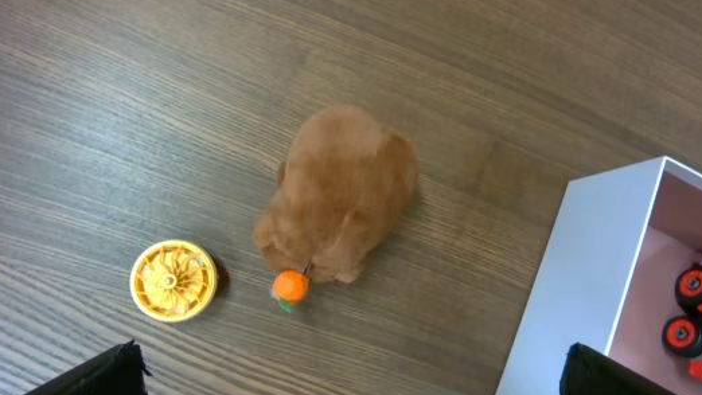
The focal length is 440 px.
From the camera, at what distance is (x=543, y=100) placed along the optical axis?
36.6 centimetres

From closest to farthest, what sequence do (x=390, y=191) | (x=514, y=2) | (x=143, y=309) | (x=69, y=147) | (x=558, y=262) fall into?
(x=390, y=191)
(x=143, y=309)
(x=69, y=147)
(x=558, y=262)
(x=514, y=2)

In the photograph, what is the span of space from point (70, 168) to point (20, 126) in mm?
42

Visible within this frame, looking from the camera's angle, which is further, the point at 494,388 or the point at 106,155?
the point at 494,388

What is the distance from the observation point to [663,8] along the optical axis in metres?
0.405

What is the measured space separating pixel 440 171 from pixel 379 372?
0.157 m

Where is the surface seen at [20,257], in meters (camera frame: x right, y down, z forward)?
(-0.211, 0.038, 0.279)

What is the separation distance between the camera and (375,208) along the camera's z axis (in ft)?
0.785

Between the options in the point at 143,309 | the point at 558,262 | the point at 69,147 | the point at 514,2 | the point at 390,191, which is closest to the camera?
the point at 390,191

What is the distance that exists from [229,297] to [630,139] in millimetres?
356

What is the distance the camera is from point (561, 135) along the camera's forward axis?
0.364 meters

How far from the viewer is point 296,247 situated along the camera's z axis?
0.819 feet

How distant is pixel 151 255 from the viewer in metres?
0.270

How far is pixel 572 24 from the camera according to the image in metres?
0.383

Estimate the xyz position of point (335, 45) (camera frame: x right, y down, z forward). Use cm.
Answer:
(-1.2, -11.7, 34.0)

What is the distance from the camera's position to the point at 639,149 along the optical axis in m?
0.376

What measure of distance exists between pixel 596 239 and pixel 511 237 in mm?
64

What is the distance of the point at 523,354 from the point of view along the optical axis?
308 millimetres

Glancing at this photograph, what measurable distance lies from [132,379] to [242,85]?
10.34 inches

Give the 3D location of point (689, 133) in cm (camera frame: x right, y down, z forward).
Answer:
(30.6, -5.8, 38.8)

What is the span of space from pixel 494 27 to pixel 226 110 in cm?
23.0

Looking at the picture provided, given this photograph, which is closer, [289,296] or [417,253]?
[289,296]

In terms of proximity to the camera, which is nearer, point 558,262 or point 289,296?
point 289,296
